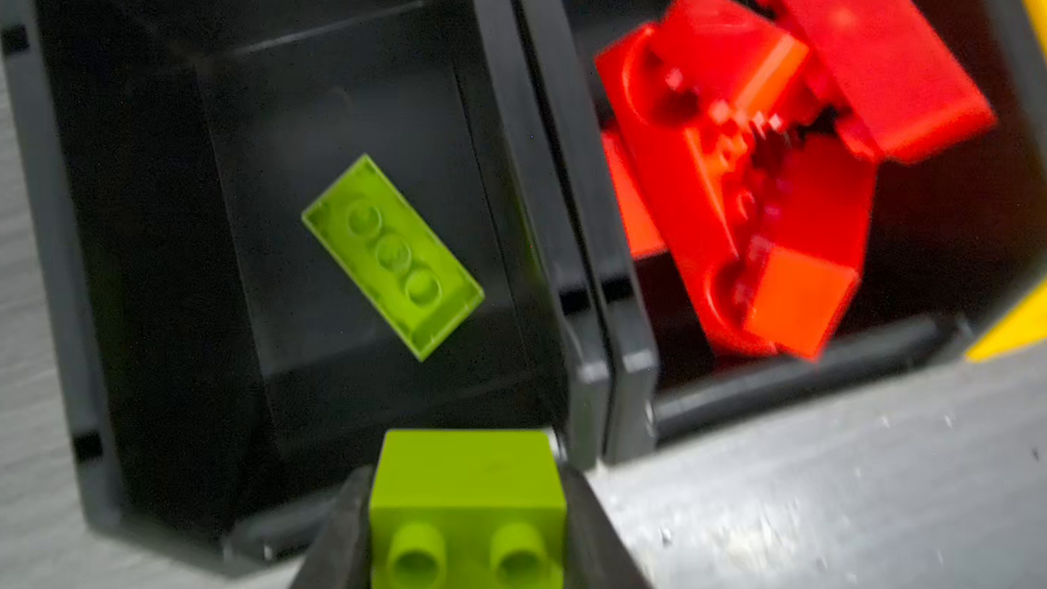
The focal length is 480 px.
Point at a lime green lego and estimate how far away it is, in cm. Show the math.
Position in the image: (365, 222)
Edges: (331, 185), (454, 328)
Apparent size = √((454 − 331)² + (328 − 185)²) = 189 px
Real size ≈ 6.5 cm
Depth = focal length × real size ÷ apparent size = 480 × 6.5 ÷ 189 = 16.5 cm
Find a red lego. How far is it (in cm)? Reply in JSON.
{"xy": [891, 74], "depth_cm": 11.4}
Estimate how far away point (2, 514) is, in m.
0.182
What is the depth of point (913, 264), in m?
0.154
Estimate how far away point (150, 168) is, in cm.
14.6
